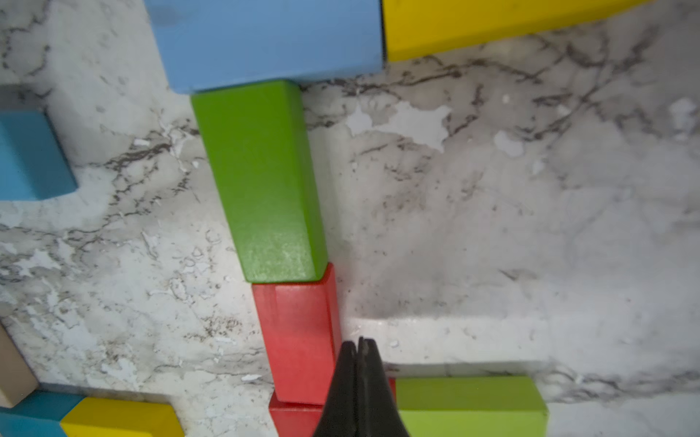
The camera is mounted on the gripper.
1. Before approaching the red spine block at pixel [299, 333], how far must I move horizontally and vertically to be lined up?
2.1 centimetres to the left; 0.7 centimetres up
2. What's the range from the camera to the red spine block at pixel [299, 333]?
around 9.6 centimetres
